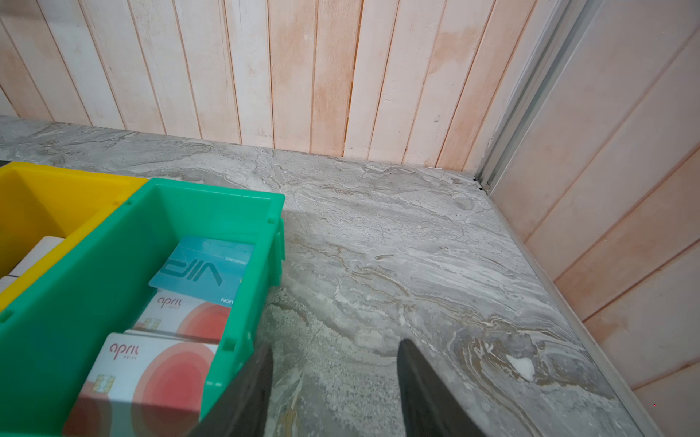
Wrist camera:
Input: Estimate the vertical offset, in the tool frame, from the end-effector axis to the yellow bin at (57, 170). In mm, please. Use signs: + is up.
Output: +25
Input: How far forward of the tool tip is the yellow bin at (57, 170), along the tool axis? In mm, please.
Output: 147
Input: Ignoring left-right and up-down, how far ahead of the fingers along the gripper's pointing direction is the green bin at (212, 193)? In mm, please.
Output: 136
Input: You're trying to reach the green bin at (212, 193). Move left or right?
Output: left
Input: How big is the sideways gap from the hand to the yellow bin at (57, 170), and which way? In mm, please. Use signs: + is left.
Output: +239
